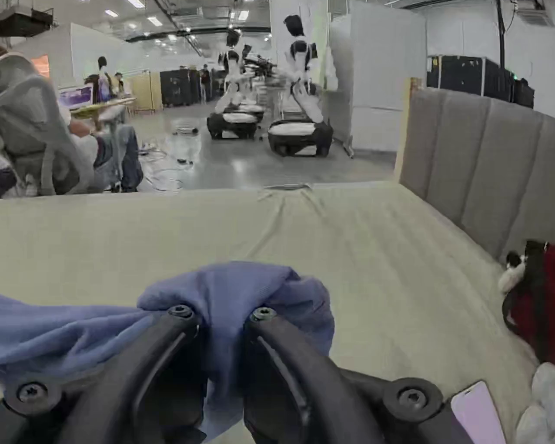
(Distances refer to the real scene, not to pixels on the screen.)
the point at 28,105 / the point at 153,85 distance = 6.227 metres
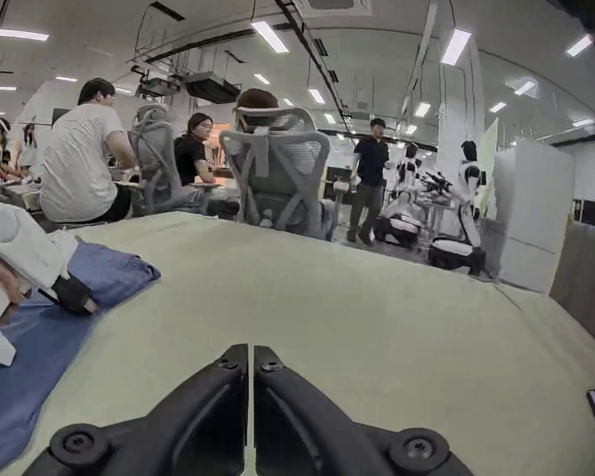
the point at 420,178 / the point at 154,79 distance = 7.257 metres
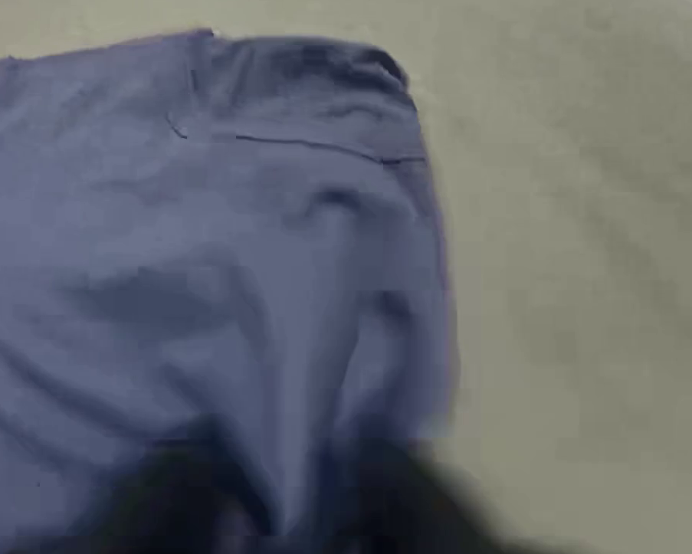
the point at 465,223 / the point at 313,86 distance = 0.091 metres
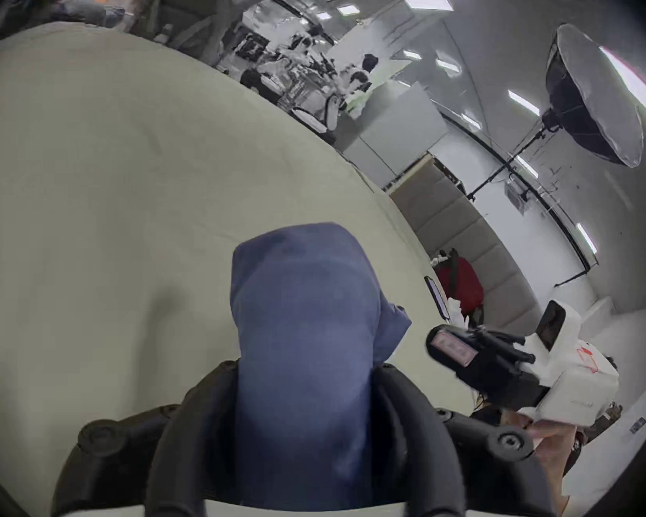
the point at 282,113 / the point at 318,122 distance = 2.251 metres
